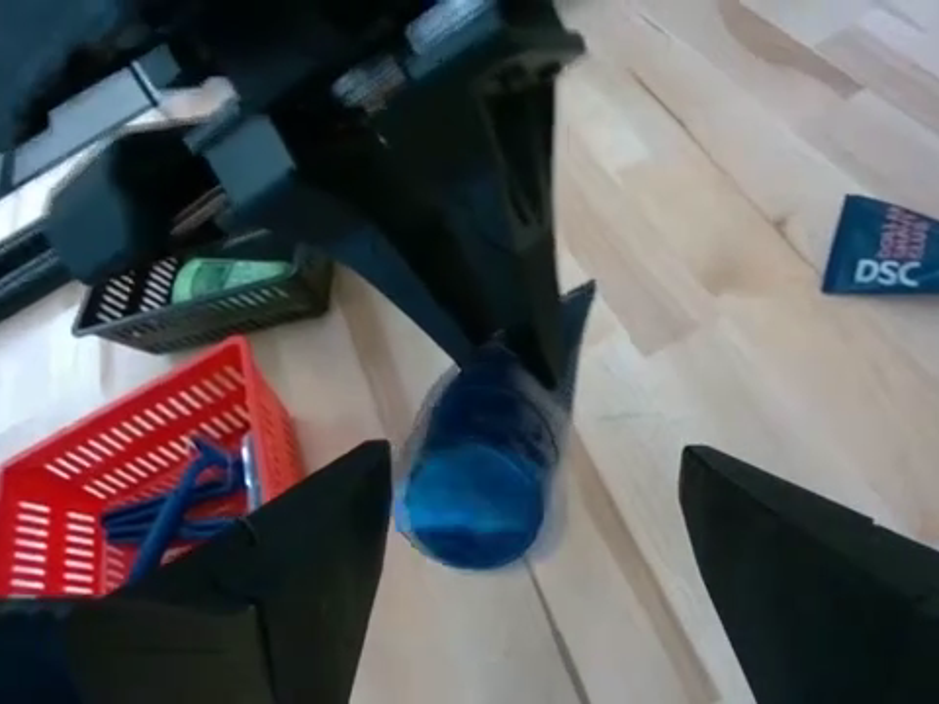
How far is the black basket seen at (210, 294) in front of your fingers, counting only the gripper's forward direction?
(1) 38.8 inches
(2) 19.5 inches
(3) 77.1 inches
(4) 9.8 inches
4
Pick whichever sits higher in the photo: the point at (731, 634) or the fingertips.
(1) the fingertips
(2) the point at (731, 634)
1
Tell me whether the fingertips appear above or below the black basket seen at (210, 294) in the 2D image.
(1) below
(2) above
1
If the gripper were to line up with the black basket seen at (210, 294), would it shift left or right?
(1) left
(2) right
1
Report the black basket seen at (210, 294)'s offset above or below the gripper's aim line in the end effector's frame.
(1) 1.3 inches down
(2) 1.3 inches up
1
